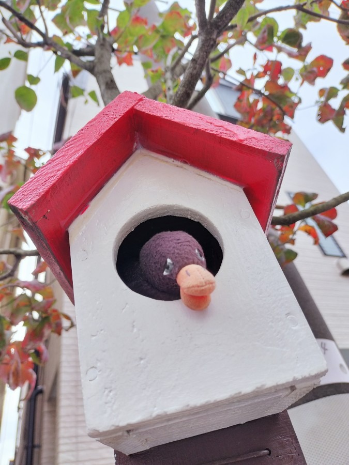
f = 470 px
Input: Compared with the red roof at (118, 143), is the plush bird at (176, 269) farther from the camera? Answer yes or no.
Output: No.
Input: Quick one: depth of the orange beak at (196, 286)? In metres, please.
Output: 0.27 metres.
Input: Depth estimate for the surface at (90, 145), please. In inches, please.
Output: 13 inches.
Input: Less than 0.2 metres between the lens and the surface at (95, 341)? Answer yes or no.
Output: No.
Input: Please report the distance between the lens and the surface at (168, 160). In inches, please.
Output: 14 inches.
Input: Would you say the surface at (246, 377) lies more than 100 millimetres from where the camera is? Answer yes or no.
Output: Yes.
